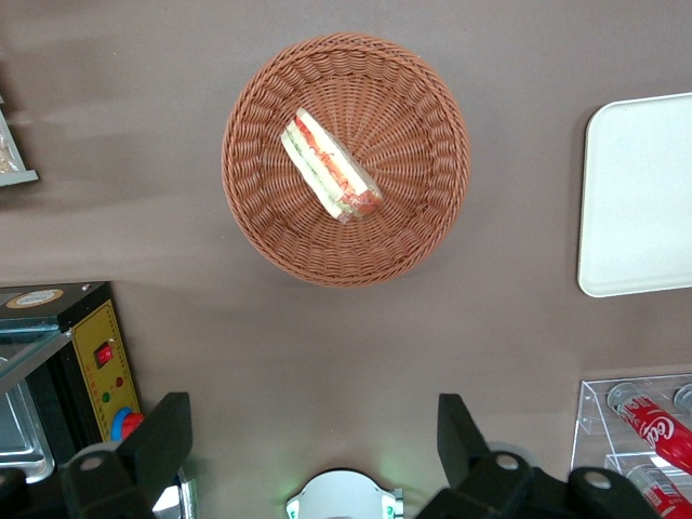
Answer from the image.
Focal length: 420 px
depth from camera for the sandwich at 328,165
About 45.0 cm
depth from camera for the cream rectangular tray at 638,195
About 56.0 cm
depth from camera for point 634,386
About 64.8 cm
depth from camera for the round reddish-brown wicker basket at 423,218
About 54.1 cm
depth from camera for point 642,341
About 63.3 cm
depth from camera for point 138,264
About 58.6 cm
